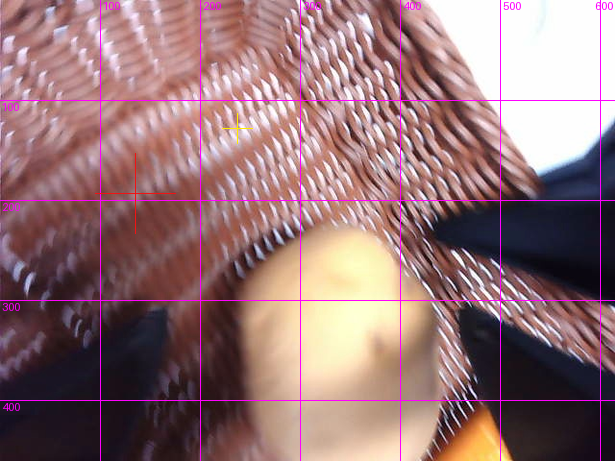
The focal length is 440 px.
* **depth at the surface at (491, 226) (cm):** 16
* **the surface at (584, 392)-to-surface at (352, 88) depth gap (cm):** 9
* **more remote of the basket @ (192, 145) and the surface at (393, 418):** basket @ (192, 145)
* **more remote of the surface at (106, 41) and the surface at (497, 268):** surface at (497, 268)
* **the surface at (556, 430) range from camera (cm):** 7
